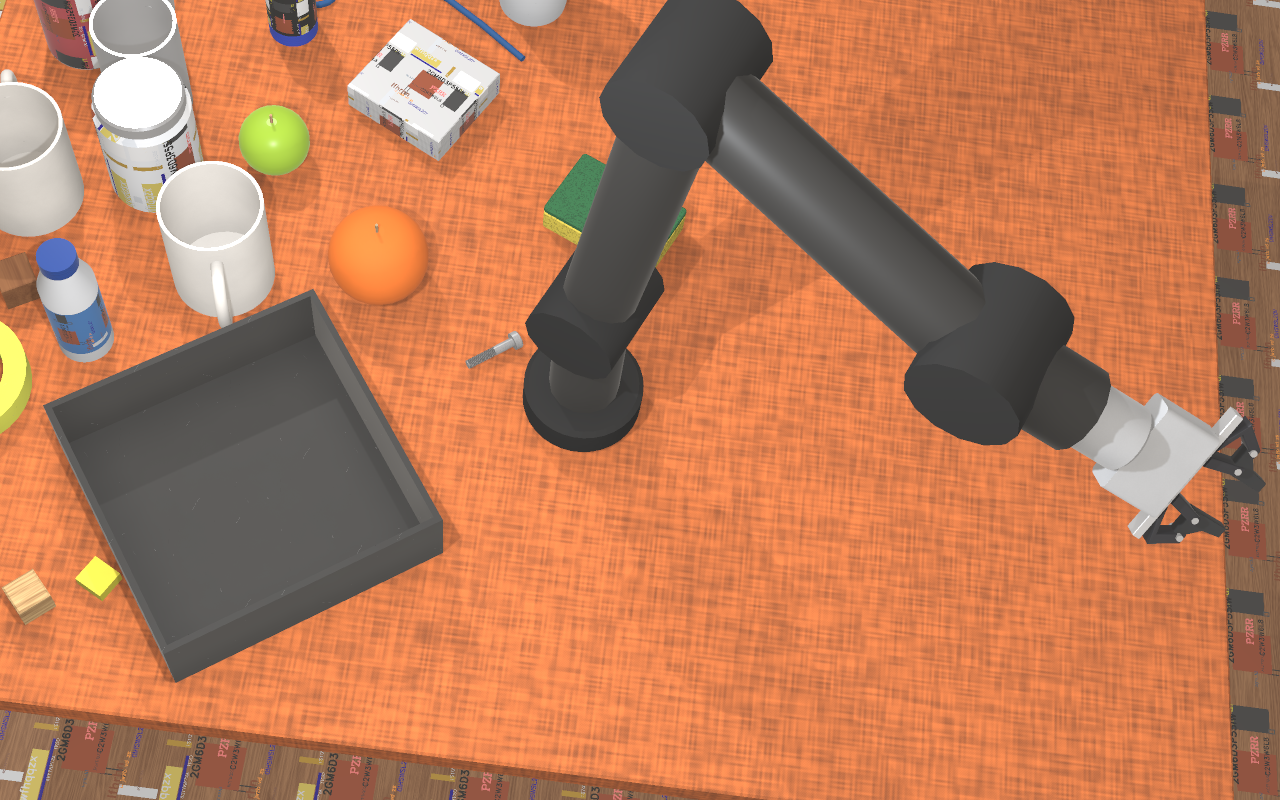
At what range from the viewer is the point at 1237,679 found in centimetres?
230.1

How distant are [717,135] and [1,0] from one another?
1771mm

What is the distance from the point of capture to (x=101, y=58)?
1560 mm

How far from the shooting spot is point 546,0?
66.66 inches

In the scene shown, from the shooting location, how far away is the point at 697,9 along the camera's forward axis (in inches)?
43.71

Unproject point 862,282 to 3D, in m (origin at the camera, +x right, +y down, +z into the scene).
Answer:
(0.132, -0.070, 1.113)

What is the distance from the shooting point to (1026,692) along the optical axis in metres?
1.493

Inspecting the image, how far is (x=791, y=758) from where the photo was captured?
1.451 meters

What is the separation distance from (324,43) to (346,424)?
15.13 inches

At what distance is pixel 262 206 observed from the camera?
4.912ft

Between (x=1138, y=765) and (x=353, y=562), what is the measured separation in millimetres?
632

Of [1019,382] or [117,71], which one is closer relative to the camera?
[1019,382]

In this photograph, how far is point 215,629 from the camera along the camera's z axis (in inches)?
54.44

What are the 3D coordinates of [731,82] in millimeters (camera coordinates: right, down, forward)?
(54, -187, 1106)

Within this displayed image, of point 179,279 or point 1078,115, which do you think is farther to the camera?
point 1078,115

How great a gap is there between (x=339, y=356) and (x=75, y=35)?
0.387m

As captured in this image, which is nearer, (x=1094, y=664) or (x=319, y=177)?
(x=1094, y=664)
